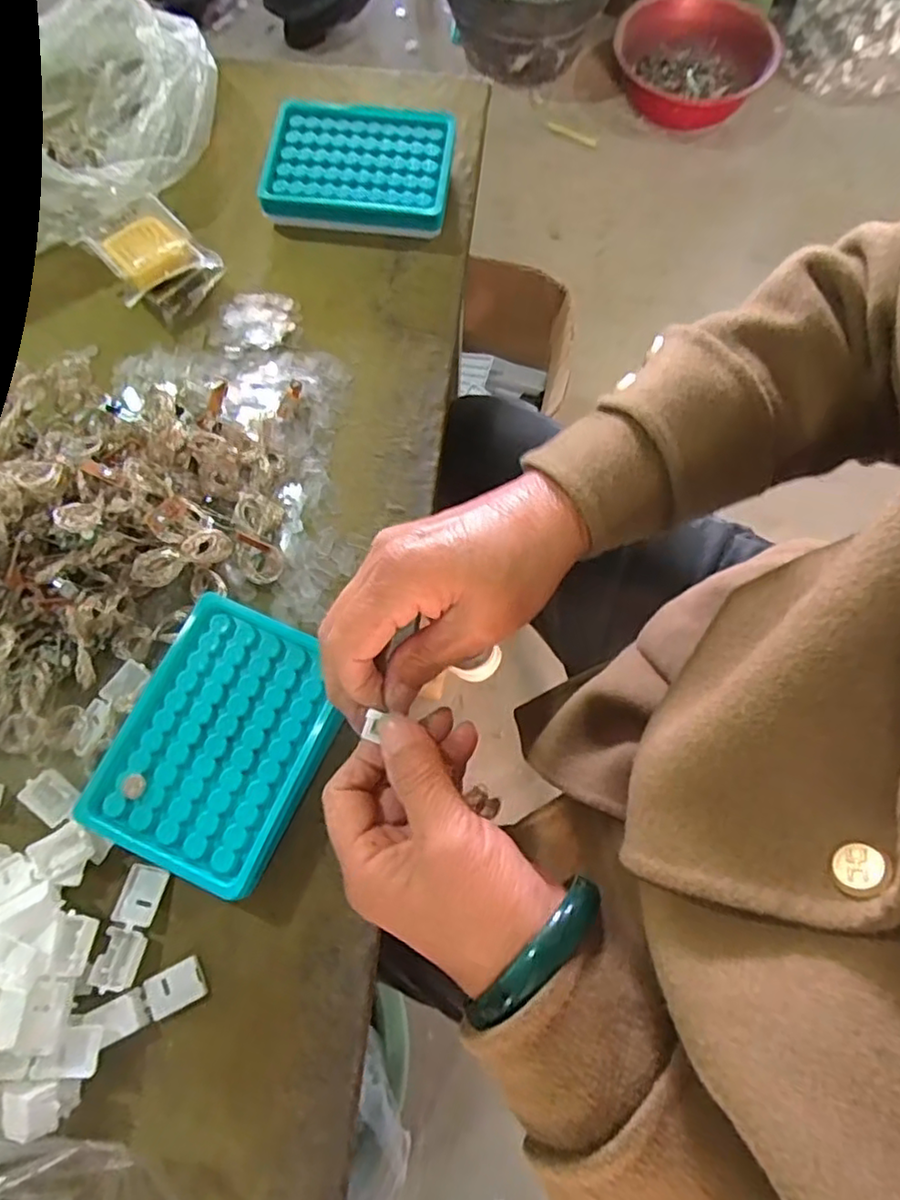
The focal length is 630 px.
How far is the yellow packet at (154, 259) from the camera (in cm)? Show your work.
Edges: (103, 225), (196, 311)
Actual span ≈ 8.7 cm
Span in pixels = √((196 − 103)² + (311 − 225)²) = 127 px
Distance = focal length × actual span ÷ span in pixels = 630 × 8.7 ÷ 127 = 43.2 cm
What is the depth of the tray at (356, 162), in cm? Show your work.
Edges: (264, 160), (450, 177)
Actual span ≈ 13.7 cm
Span in pixels = √((450 − 264)² + (177 − 160)²) = 187 px
Distance = focal length × actual span ÷ span in pixels = 630 × 13.7 ÷ 187 = 46.2 cm
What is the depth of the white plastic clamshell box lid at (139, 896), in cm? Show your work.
Edges: (153, 867), (126, 930)
Actual span ≈ 3.5 cm
Span in pixels = √((153 − 126)² + (930 − 867)²) = 69 px
Distance = focal length × actual span ÷ span in pixels = 630 × 3.5 ÷ 69 = 32.0 cm
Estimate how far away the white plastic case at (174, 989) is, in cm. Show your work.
Edges: (144, 1006), (203, 974)
Actual span ≈ 3.3 cm
Span in pixels = √((203 − 144)² + (1006 − 974)²) = 67 px
Distance = focal length × actual span ÷ span in pixels = 630 × 3.3 ÷ 67 = 31.0 cm
